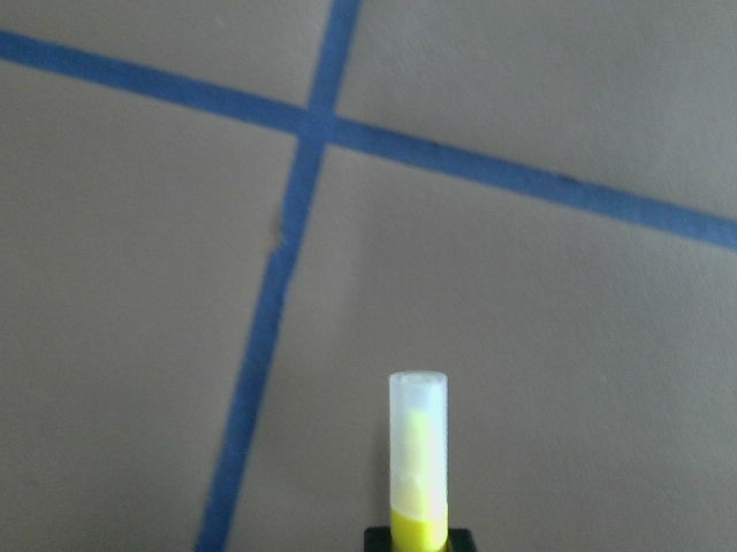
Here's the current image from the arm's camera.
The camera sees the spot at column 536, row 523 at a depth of 18 centimetres.
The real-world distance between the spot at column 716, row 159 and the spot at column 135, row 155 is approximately 21 centimetres.
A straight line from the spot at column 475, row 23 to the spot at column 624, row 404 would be 14 centimetres long.
